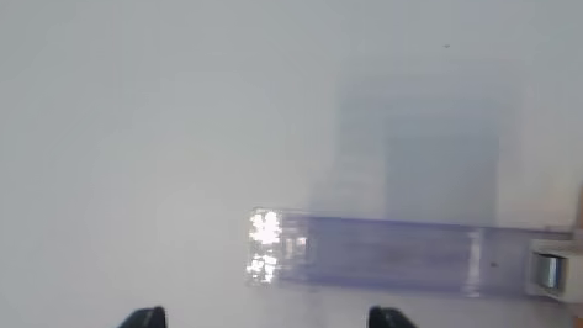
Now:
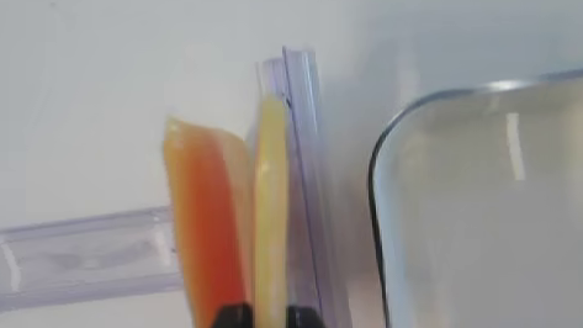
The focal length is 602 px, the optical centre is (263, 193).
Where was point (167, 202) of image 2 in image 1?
[493, 223]
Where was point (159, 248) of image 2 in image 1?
[475, 260]
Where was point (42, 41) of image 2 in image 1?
[426, 73]
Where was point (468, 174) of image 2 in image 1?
out of view
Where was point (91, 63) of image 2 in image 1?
[463, 99]
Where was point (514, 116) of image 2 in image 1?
out of view
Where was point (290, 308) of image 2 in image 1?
on the gripper
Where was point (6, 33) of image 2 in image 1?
[396, 60]
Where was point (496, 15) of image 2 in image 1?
out of view
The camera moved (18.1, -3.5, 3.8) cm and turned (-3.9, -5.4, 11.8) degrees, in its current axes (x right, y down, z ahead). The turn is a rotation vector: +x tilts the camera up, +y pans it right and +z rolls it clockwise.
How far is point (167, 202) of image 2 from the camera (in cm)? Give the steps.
In image 1: (493, 223)
Lens distortion: small
Without the rotation = (493, 223) rotated by (3.9, 5.4, -11.8) degrees = (558, 127)
Parallax in x = 558 - 167 = 391 px
Pixels from centre = 558 - 263 = 295 px
Depth = (focal length × move right - pixels from centre × move ahead) / parallax = (602 × 18.1 - 295 × 3.8) / 391 = (10896.2 - 1121) / 391 = 9775.2 / 391 = 25.0 cm
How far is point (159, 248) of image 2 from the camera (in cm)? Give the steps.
In image 1: (475, 260)
Lens distortion: small
Without the rotation = (475, 260) rotated by (3.9, 5.4, -11.8) degrees = (546, 169)
Parallax in x = 546 - 159 = 387 px
Pixels from centre = 546 - 263 = 283 px
Depth = (focal length × move right - pixels from centre × move ahead) / parallax = (602 × 18.1 - 283 × 3.8) / 387 = (10896.2 - 1075.4) / 387 = 9820.8 / 387 = 25.4 cm
